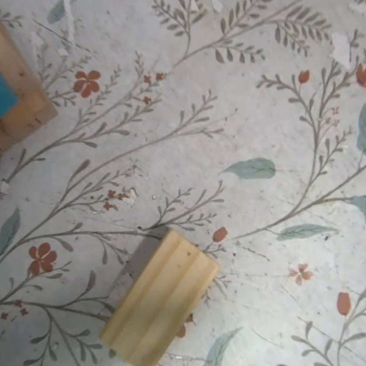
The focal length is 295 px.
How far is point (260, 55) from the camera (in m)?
0.152
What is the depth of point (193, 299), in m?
0.138
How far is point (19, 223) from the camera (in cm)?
15.4
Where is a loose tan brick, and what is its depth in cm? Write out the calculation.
Pixel: (161, 301)
Edge pixels: (122, 359), (196, 247)
Span in the image = √((196 − 122)² + (359 − 247)²) = 134 px
True span ≈ 6.0 cm
Distance from the camera = focal length × true span / span in the image = 295 × 6.0 / 134 = 13.2 cm
